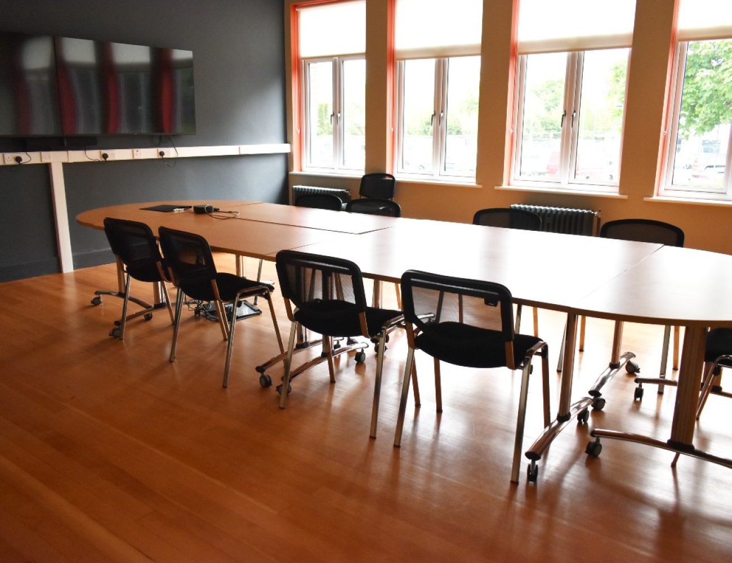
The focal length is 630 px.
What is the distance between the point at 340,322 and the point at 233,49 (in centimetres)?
533

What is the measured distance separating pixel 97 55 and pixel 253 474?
187 inches

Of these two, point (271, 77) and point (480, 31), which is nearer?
point (480, 31)

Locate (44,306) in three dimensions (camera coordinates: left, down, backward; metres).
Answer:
(2.53, 0.20, -4.98)

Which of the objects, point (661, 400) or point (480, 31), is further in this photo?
point (480, 31)

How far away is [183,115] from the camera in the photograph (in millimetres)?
6664

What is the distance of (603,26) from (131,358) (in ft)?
16.0

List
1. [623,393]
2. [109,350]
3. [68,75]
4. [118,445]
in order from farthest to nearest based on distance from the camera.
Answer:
[68,75] → [109,350] → [623,393] → [118,445]

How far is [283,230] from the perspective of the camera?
4.02 metres

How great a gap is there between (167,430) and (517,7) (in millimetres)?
5123

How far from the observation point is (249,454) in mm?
2775

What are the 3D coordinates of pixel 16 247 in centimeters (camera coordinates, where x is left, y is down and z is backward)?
(319, -31, -577)

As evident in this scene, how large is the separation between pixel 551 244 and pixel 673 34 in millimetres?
2991

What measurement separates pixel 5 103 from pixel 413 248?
392 cm

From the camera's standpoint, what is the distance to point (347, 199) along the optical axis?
754 centimetres

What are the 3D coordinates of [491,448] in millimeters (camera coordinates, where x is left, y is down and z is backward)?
(-564, 751, -2844)

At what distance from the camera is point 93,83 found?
5.82m

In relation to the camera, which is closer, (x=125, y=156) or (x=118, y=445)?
(x=118, y=445)

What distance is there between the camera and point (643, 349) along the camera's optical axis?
161 inches

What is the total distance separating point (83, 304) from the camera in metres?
5.03

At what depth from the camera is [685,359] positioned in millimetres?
2543

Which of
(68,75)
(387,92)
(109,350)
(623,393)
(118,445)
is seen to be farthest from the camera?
(387,92)

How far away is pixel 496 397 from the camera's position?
3.37 m
